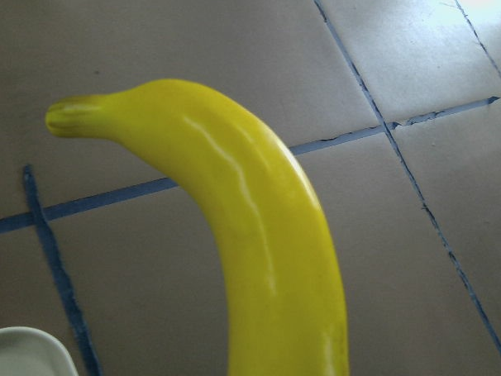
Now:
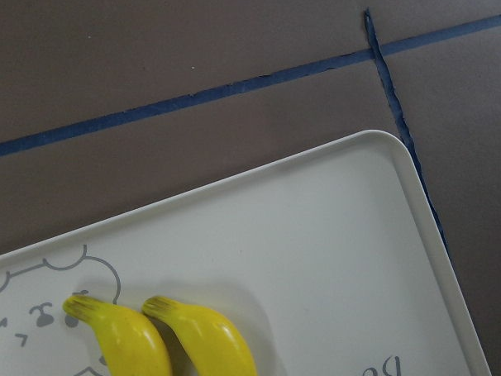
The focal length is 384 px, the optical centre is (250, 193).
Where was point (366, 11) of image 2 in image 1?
[25, 168]
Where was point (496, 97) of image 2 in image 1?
[200, 256]
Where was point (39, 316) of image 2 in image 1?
out of view
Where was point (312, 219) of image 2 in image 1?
out of view
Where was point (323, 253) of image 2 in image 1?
out of view
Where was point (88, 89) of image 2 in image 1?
out of view
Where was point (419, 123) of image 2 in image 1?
[97, 302]
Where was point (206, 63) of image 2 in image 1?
out of view
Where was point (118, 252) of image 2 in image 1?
out of view
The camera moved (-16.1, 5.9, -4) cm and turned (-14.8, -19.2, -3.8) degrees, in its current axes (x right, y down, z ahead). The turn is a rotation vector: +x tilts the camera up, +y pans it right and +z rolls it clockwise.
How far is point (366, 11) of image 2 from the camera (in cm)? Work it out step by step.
Same point in image 1: (25, 168)
Lens distortion: small
Without the rotation = (25, 168) rotated by (14.8, 19.2, 3.8) degrees = (173, 63)
Parallax in x = 173 - 366 = -193 px
Pixels from centre = 173 - 250 = -77 px
Depth = (focal length · move right - pixels from centre · move ahead) / parallax = (384 · (-16.1) - (-77) · (-4)) / (-193) = (-6182.4 - 308) / (-193) = -6490.4 / (-193) = 33.6 cm
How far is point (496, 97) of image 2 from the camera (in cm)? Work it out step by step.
Same point in image 1: (200, 256)
Lens distortion: small
Without the rotation = (200, 256) rotated by (14.8, 19.2, 3.8) degrees = (330, 156)
Parallax in x = 330 - 496 = -166 px
Pixels from centre = 330 - 250 = 80 px
Depth = (focal length · move right - pixels from centre · move ahead) / parallax = (384 · (-16.1) - 80 · (-4)) / (-166) = (-6182.4 - (-320)) / (-166) = -5862.4 / (-166) = 35.3 cm
